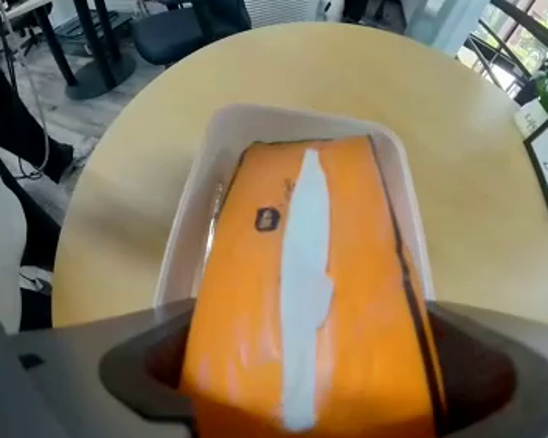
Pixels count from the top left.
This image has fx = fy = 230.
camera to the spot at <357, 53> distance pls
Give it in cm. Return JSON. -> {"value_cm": 34.2}
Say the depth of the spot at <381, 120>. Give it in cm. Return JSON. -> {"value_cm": 27.3}
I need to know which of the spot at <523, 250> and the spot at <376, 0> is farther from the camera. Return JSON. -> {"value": "spot at <376, 0>"}
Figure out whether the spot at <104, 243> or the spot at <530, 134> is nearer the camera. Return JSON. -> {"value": "spot at <104, 243>"}
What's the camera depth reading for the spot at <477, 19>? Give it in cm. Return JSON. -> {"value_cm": 74.8}
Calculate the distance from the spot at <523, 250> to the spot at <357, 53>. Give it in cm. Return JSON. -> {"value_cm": 42.2}
